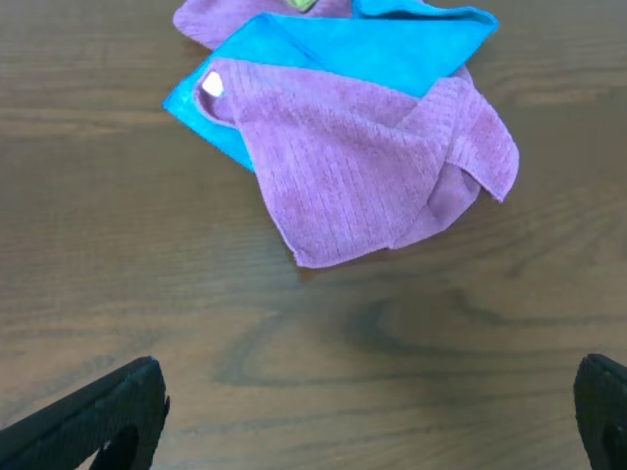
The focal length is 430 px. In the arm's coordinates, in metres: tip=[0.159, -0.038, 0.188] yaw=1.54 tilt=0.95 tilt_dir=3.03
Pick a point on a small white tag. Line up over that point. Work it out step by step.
Small white tag: at (212, 85)
Spot straight below the gripper: (328, 441)
Gap right in the image ≈ -0.115 m
Gap up in the image ≈ 0.274 m
Image right, in the arm's axes = (cos(yaw), sin(yaw)) = (cos(1.54), sin(1.54)) = (0.031, 1.000)
Image up, in the arm's axes = (-sin(yaw), cos(yaw)) = (-1.000, 0.031)
Move = gap right * image right + gap up * image up = -0.115 * (0.031, 1.000) + 0.274 * (-1.000, 0.031) = (-0.278, -0.107) m
New position = tip + move = (0.159, -0.038) + (-0.278, -0.107) = (-0.119, -0.145) m
Distance to move = sqrt((-0.278)^2 + (-0.107)^2) = 0.298 m
Lined up already (within 0.02 m)? 0.298 >= 0.02, so no
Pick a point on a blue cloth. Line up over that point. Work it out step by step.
Blue cloth: at (406, 41)
Spot straight below the gripper: (328, 441)
Gap right in the image ≈ 0.053 m
Gap up in the image ≈ 0.328 m
Image right, in the arm's axes = (cos(yaw), sin(yaw)) = (cos(1.54), sin(1.54)) = (0.031, 1.000)
Image up, in the arm's axes = (-sin(yaw), cos(yaw)) = (-1.000, 0.031)
Move = gap right * image right + gap up * image up = 0.053 * (0.031, 1.000) + 0.328 * (-1.000, 0.031) = (-0.326, 0.063) m
New position = tip + move = (0.159, -0.038) + (-0.326, 0.063) = (-0.167, 0.025) m
Distance to move = sqrt((-0.326)^2 + 0.063^2) = 0.332 m
Lined up already (within 0.02 m)? 0.332 >= 0.02, so no
